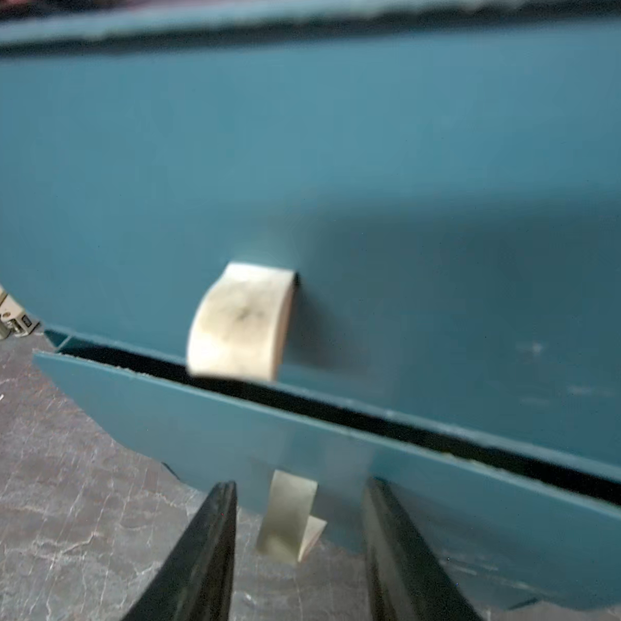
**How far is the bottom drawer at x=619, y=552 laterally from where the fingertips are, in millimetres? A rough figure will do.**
73 to the right

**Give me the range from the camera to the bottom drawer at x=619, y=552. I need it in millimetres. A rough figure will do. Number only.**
79

